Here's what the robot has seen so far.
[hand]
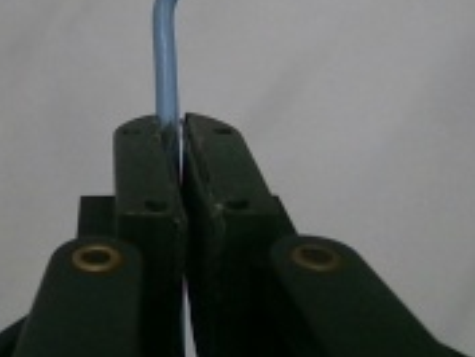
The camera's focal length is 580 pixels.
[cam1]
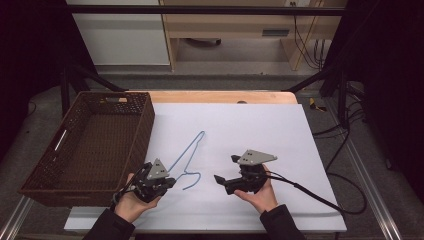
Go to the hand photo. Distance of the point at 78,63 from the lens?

I'd say 0.179 m.

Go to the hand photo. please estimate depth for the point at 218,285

0.075 m.

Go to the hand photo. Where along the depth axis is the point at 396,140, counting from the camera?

Its depth is about 0.185 m.

